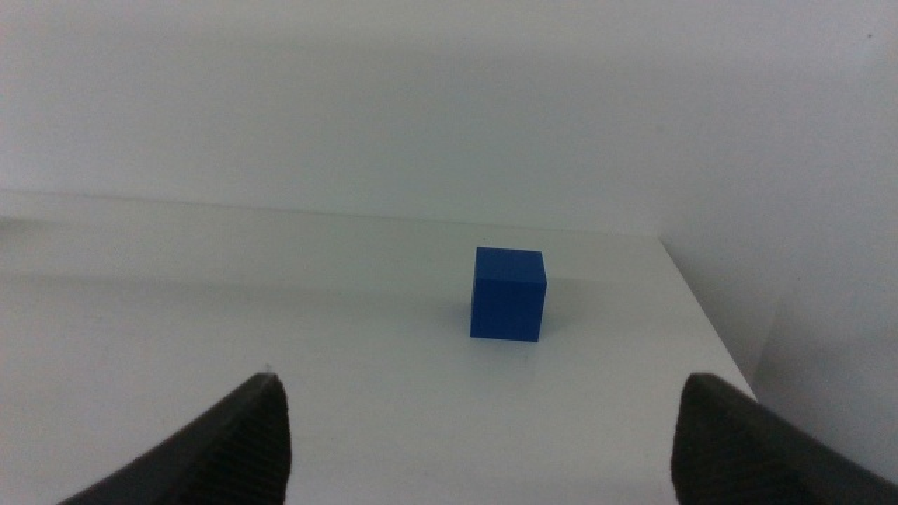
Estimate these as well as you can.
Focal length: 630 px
Work out how far the blue cube is from the camera's viewpoint. Answer: ~17.4 inches.
Could you tell me the width of the blue cube? Answer: ~1.9 inches.
